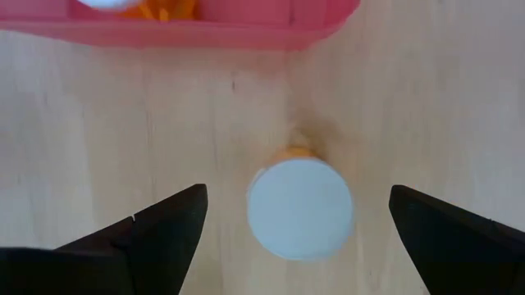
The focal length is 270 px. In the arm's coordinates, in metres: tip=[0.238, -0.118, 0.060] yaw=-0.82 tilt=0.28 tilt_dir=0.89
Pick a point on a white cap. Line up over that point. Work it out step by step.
White cap: at (299, 197)
Going straight down, the gripper lands at: (288, 194)
Offset right in the picture ≈ 0.005 m
Offset up in the picture ≈ -0.002 m
Picture right, in the arm's axes = (cos(yaw), sin(yaw)) = (cos(-0.82), sin(-0.82)) = (0.682, -0.731)
Picture up, in the arm's axes = (-sin(yaw), cos(yaw)) = (0.731, 0.682)
Move = offset right × picture right + offset up × picture up = 0.005 × (0.682, -0.731) + (-0.002) × (0.731, 0.682) = (0.002, -0.005) m
New position = tip + move = (0.238, -0.118) + (0.002, -0.005) = (0.240, -0.123) m
Length of the move = √(0.002² + (-0.005)²) = 0.005 m
Already lined up (within 0.02 m)? 0.005 < 0.02, so yes
